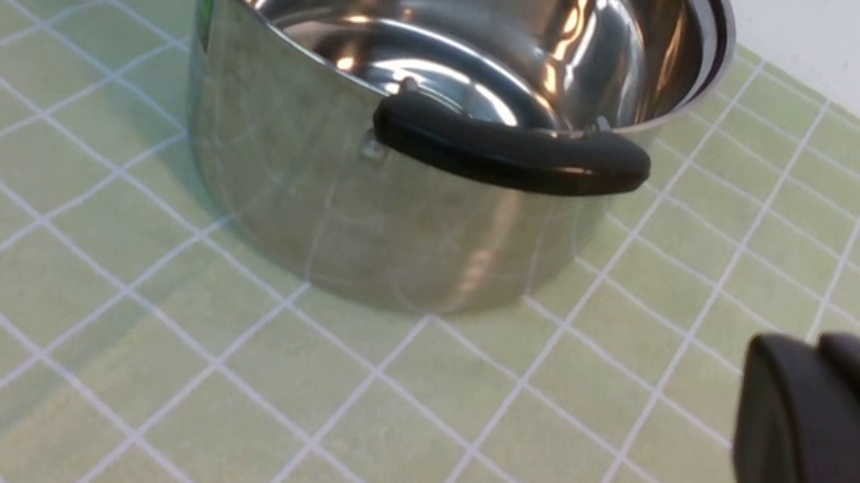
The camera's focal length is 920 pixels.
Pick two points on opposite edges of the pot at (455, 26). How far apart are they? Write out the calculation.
Physical size ≈ 22.8 cm
Opposite edges: (191, 86), (728, 1)
Size in the image = √((728 − 191)² + (86 − 1)²) = 544 px
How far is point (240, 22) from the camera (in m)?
0.32
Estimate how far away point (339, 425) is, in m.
0.36
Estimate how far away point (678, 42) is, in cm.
41.2
